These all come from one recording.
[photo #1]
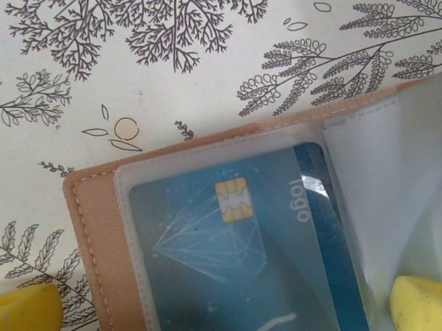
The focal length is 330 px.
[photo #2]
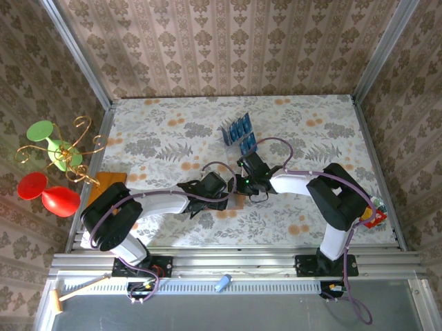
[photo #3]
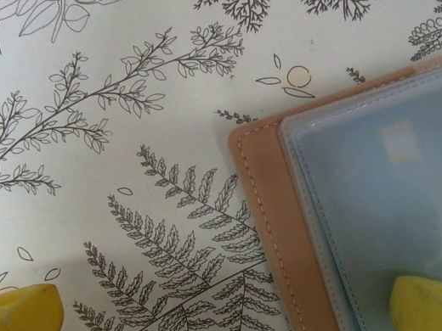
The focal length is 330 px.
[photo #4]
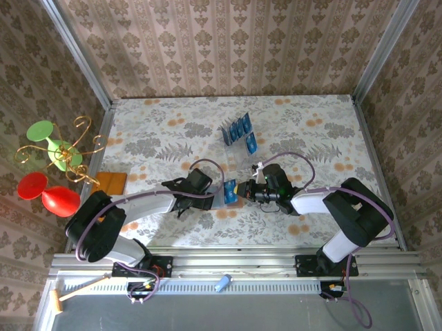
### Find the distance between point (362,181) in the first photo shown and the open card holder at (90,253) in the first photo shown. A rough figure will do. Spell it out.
Eight centimetres

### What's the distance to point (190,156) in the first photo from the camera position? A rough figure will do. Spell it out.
Nine centimetres

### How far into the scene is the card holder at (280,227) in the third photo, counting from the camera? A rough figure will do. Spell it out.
Ten centimetres

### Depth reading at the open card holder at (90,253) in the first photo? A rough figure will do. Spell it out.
Ten centimetres

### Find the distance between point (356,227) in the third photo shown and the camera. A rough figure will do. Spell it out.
Ten centimetres

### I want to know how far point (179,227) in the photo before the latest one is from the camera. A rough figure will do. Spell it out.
Eleven centimetres

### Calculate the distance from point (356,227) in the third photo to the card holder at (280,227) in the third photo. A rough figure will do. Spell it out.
Two centimetres

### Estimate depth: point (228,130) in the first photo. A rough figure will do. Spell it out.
Ten centimetres

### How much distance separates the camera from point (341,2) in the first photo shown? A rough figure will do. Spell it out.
Eleven centimetres

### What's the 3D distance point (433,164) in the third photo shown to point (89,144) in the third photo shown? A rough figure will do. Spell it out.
Eleven centimetres

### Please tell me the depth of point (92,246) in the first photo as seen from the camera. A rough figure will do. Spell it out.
Ten centimetres

